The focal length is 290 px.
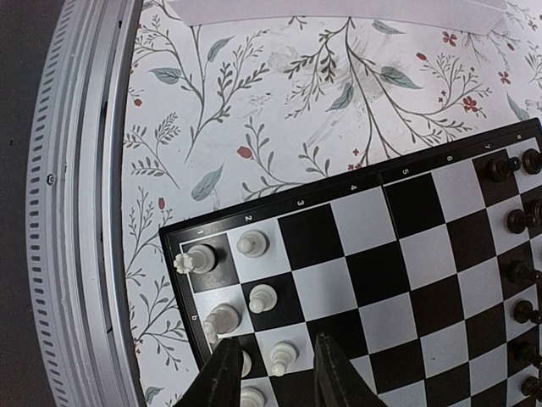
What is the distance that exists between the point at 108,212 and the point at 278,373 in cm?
17.0

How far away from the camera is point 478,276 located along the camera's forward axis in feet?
0.468

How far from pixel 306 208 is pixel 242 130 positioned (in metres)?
0.071

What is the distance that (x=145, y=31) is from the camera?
8.48 inches

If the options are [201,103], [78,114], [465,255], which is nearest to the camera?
[465,255]

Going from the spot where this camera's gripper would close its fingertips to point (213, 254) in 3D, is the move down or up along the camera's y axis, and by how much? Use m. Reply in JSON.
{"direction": "up", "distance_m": 0.021}

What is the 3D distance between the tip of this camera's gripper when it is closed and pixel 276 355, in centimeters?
7.0

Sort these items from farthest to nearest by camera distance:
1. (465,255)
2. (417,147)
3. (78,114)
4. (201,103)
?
(78,114)
(201,103)
(417,147)
(465,255)

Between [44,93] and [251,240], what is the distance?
28.4 centimetres

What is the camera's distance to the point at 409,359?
14.5cm

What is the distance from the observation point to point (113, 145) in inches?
8.20

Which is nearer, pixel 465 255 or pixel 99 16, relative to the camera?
pixel 465 255

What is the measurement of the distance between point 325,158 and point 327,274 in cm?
7.2

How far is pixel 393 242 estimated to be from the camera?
0.505 feet

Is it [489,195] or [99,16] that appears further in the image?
[99,16]

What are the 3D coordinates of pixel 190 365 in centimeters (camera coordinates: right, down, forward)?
(-6.0, 12.0, 18.4)

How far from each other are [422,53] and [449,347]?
0.666 ft

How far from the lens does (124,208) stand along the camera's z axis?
0.202 metres

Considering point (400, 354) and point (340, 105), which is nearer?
point (400, 354)

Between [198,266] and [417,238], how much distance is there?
128mm

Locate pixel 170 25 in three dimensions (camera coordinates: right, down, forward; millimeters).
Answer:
(-89, -155, 211)

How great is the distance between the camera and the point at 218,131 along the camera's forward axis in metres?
0.194

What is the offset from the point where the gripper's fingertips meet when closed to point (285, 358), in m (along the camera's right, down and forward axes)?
(0.007, 0.039, 0.059)

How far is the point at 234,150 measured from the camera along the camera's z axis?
0.626 ft

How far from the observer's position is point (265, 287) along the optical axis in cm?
15.9

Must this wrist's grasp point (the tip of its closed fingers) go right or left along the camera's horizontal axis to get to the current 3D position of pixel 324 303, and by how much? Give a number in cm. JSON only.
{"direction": "right", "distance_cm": 2.9}

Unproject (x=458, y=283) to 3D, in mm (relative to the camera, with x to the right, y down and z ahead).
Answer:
(112, 49, 145)
